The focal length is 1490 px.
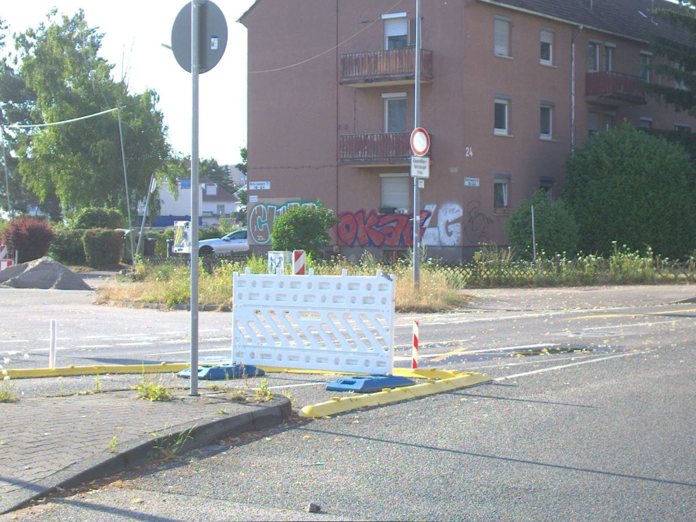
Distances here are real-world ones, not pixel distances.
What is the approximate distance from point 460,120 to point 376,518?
43.5 meters

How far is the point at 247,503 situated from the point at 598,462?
2720mm

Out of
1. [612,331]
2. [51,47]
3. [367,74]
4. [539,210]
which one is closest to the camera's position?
[612,331]

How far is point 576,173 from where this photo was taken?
2215 inches

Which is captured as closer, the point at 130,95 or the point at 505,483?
the point at 505,483

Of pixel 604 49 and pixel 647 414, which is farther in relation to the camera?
pixel 604 49

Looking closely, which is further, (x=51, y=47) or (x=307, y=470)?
(x=51, y=47)

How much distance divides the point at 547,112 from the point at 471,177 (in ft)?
18.4

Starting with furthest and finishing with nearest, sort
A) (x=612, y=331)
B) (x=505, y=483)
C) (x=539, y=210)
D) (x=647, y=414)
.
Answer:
(x=539, y=210) > (x=612, y=331) > (x=647, y=414) > (x=505, y=483)

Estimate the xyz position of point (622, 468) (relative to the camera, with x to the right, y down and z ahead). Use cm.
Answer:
(176, 133, 962)

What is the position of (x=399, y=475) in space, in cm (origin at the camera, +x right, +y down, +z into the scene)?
(32, 131, 919)

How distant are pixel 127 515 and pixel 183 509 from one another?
1.21ft

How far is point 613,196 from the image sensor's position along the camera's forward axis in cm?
5124

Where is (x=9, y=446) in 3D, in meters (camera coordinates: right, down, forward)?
(-2.13, 1.16, 9.35)

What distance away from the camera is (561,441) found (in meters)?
10.8

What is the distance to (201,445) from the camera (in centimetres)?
1004

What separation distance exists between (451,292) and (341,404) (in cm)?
1956

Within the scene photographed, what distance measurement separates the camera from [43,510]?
7980 mm

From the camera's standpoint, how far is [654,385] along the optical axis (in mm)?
14974

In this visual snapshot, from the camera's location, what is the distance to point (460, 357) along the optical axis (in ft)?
59.8

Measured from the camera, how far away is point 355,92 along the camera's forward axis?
53182 millimetres

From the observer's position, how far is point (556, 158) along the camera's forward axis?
55.1 m

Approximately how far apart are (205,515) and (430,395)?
5.82 meters
